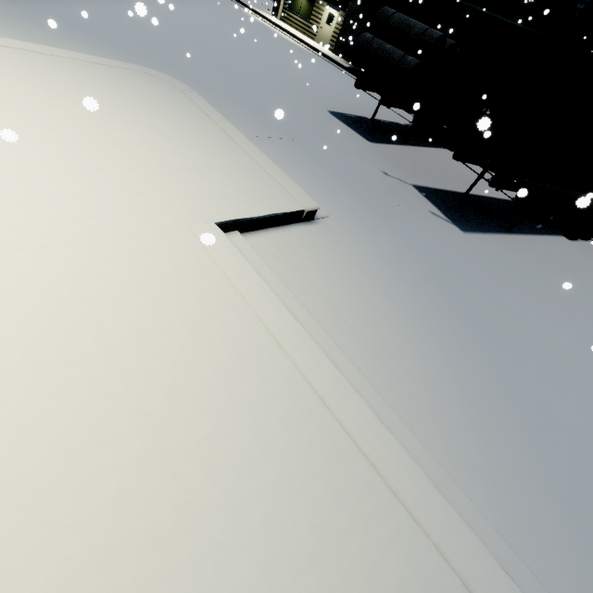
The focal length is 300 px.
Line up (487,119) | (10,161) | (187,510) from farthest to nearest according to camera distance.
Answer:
(487,119) → (10,161) → (187,510)

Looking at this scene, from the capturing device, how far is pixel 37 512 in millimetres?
1573

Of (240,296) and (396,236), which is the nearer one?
(240,296)

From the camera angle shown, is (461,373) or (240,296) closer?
(240,296)

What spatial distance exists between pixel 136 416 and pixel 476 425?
11.5 feet

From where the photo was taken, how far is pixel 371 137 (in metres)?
10.5

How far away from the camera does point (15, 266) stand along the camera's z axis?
2.43 m

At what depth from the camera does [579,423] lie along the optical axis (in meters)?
4.07

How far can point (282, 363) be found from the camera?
271 centimetres

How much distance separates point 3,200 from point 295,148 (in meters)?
5.82

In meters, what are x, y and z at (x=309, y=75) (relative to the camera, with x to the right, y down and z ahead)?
(0.65, -10.77, 14.45)

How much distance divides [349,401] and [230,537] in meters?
1.34

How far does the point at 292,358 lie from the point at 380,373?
122 cm

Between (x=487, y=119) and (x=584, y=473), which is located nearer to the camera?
(x=584, y=473)

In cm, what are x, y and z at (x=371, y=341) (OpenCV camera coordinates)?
(93, 56, 371)

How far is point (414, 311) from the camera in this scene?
444 centimetres

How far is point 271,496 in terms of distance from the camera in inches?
78.7

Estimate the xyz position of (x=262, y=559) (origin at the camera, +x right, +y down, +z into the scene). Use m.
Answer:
(-0.20, 1.57, 1.77)

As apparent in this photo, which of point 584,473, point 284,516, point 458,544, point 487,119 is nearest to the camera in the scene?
point 284,516

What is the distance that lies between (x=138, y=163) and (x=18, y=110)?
1.62 metres

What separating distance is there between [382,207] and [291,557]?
638 centimetres

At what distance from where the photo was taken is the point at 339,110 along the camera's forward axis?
458 inches

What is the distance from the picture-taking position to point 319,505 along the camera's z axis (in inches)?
81.0
